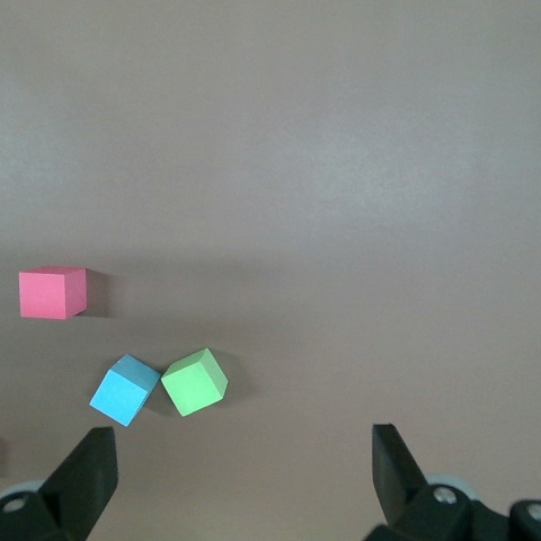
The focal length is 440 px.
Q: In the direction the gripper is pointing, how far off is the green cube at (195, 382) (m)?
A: 0.387m
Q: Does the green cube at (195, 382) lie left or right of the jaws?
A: left
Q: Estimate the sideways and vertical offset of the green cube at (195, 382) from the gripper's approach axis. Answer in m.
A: 0.087m to the left, 0.128m down
